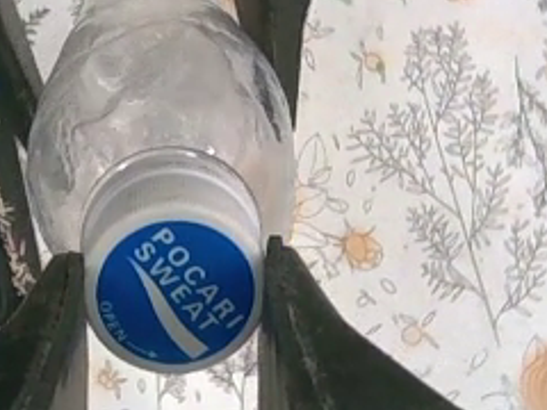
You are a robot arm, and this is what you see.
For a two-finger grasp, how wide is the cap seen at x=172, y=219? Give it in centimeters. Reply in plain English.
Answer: roughly 2.7 cm
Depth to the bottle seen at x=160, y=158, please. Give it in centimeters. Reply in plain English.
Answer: Its depth is about 15.4 cm.
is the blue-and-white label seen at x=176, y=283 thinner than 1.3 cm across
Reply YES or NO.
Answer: NO.
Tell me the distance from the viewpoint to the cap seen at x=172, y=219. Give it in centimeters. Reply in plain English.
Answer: 13.5 cm from the camera.
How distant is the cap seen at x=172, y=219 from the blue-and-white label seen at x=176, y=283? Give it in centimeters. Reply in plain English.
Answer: It comes to 1.0 cm.
